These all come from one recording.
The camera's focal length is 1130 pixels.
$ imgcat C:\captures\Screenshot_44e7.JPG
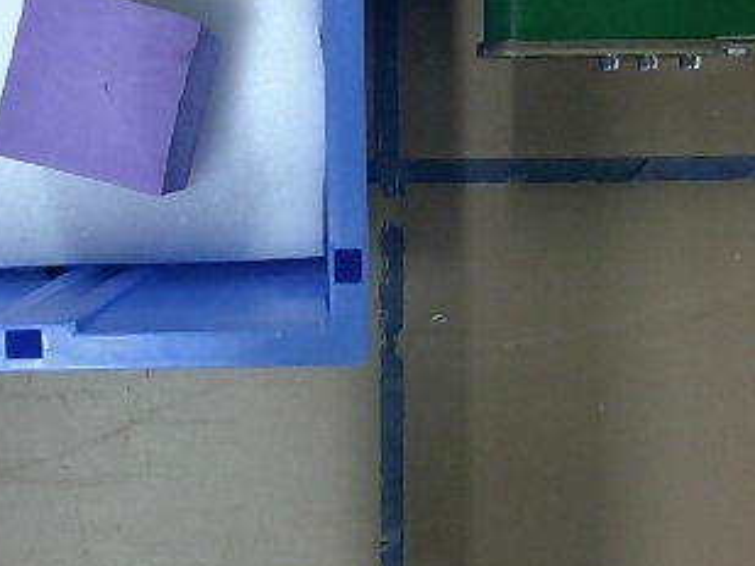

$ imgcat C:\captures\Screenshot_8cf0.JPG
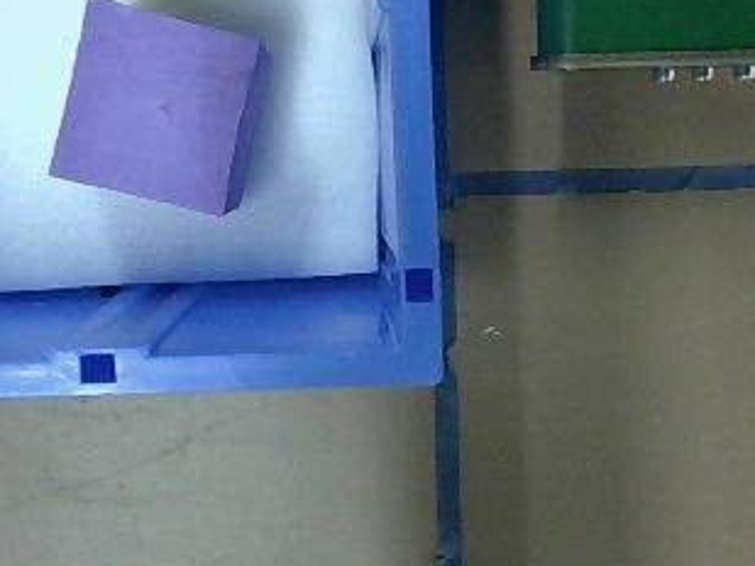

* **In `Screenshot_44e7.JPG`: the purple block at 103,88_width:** 6 cm
